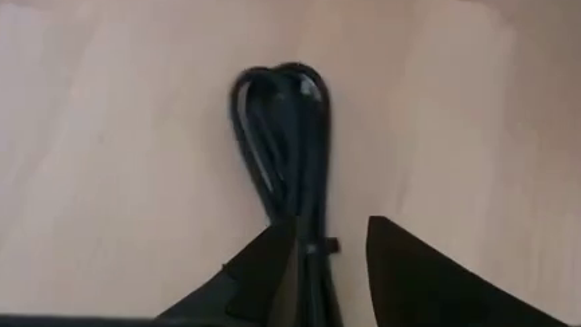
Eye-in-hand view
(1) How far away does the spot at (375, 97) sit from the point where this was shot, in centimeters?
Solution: around 19.7 cm
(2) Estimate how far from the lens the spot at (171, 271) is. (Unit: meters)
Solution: around 0.176 m
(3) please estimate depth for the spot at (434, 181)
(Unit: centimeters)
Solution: around 18.7 cm
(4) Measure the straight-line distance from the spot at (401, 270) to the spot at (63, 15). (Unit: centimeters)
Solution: around 20.0 cm
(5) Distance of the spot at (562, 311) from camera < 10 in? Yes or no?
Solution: yes
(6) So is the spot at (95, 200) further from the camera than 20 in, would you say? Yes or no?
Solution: no
